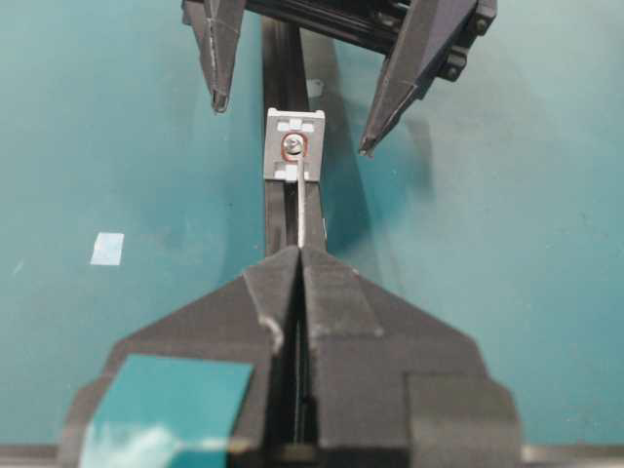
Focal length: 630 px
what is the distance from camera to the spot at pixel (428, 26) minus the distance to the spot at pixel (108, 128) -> about -5.5 centimeters
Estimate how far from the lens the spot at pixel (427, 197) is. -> about 28.1 centimeters
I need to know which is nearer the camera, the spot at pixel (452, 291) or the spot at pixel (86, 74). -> the spot at pixel (452, 291)
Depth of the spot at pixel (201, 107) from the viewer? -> about 31.5 centimeters
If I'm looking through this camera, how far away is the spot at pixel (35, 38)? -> about 35.1 centimeters
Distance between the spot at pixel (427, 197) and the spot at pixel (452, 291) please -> about 5.6 centimeters
